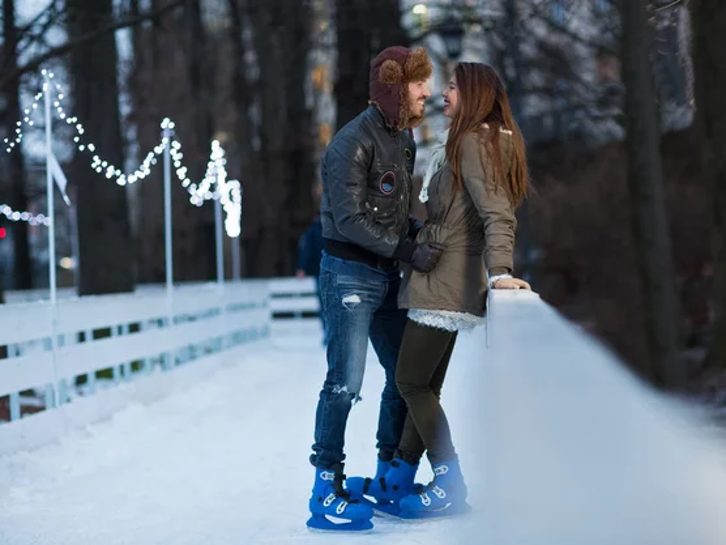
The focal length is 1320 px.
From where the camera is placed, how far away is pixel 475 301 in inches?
212

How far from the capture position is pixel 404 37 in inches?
718

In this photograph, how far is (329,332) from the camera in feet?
18.4

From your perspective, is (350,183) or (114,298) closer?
(350,183)

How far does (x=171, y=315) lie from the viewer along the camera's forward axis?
1282 centimetres

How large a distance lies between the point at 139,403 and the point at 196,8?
13.4 metres

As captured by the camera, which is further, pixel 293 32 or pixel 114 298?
pixel 293 32

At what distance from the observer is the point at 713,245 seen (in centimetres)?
1374

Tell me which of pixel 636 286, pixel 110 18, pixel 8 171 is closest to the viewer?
pixel 110 18

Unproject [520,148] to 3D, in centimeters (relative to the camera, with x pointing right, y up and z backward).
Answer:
(63, 50, -532)

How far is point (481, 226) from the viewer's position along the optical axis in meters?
5.41

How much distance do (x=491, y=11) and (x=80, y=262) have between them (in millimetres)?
8321

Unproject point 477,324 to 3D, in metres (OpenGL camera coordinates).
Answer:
(0.46, -0.21, -5.36)

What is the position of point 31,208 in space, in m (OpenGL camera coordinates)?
(-10.41, 2.01, -41.55)

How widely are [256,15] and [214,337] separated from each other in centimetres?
709

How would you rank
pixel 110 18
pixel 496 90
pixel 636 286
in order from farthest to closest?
pixel 636 286 > pixel 110 18 > pixel 496 90

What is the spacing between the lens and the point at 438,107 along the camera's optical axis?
74.6 ft

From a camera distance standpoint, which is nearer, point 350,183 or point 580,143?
point 350,183

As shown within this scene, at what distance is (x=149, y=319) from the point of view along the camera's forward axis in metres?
12.0

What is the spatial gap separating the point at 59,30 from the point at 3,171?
9774mm

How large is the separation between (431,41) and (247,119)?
477cm

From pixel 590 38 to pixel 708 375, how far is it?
37.8 feet

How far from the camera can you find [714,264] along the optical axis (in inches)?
543
